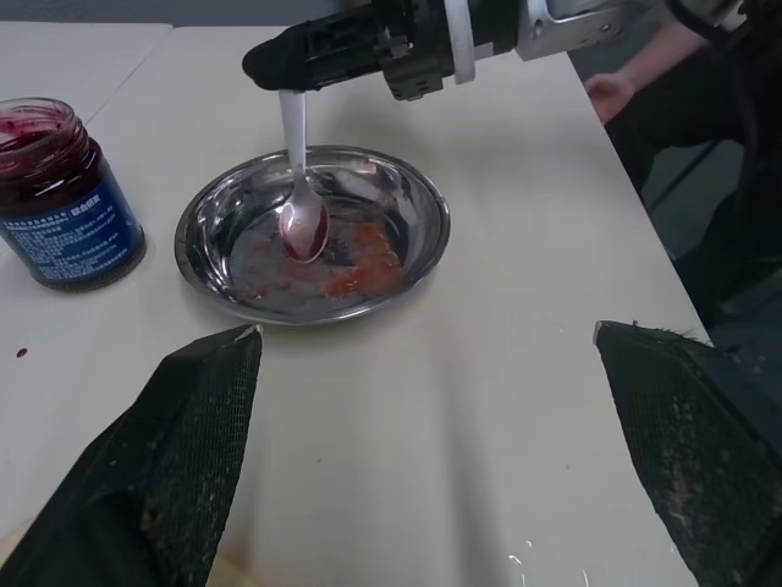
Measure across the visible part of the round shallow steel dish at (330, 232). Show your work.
Physical span ≈ 13.9 cm
Endpoints: (175, 254), (448, 217)
Apparent span = √((448 − 175)² + (254 − 217)²) = 275 px
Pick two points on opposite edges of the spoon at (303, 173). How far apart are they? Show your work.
Physical span ≈ 9.3 cm
Endpoints: (303, 93), (303, 262)
Apparent span = 262 − 93 = 169 px
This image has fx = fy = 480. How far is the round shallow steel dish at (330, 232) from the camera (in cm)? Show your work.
Depth = focal length × physical span ÷ apparent span = 480 × 13.9 ÷ 275 = 24.3 cm
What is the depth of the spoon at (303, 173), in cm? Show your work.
Depth = focal length × physical span ÷ apparent span = 480 × 9.3 ÷ 169 = 26.4 cm
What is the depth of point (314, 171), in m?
0.293
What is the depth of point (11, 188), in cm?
20.4
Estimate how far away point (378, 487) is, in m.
0.181
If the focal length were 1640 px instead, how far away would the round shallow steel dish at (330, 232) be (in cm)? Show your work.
Depth = focal length × physical span ÷ apparent span = 1640 × 13.9 ÷ 275 = 82.9 cm
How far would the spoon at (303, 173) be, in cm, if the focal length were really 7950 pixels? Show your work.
Depth = focal length × physical span ÷ apparent span = 7950 × 9.3 ÷ 169 = 437.5 cm
